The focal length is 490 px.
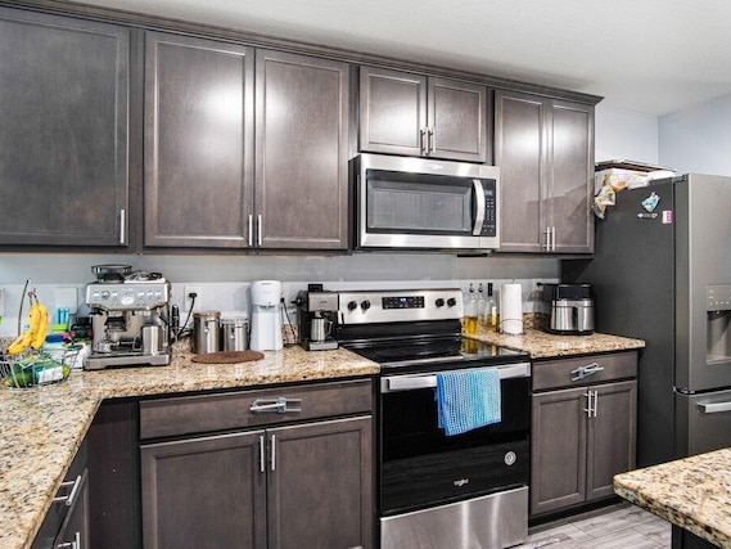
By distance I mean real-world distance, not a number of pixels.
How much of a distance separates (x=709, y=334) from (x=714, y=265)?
37 cm

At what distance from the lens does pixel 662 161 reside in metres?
3.56

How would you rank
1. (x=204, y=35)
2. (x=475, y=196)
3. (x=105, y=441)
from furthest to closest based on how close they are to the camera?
(x=475, y=196)
(x=204, y=35)
(x=105, y=441)

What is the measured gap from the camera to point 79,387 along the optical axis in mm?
1663

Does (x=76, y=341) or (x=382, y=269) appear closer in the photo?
(x=76, y=341)

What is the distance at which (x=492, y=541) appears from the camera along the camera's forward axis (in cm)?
223

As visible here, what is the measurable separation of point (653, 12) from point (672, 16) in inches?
4.2

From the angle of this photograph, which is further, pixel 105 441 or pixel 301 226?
pixel 301 226

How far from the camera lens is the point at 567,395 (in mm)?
2437

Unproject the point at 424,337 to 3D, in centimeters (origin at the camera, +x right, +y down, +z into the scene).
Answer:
(32, 34, 264)

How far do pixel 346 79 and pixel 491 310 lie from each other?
1591 millimetres

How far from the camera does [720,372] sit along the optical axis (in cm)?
250

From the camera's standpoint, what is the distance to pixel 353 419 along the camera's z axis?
1985 mm

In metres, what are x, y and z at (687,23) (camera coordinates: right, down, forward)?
(1.44, -1.12, 2.18)

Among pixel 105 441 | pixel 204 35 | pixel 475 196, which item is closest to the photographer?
pixel 105 441

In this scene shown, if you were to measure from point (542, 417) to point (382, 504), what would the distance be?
90 cm

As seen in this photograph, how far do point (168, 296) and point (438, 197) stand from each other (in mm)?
1318

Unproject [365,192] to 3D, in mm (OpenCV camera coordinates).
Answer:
(0, -377, 2254)

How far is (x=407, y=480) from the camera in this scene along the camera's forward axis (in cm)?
207

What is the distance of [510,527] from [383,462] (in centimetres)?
76

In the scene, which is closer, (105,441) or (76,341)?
(105,441)

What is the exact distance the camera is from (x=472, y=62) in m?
2.60

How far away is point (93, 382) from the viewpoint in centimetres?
173
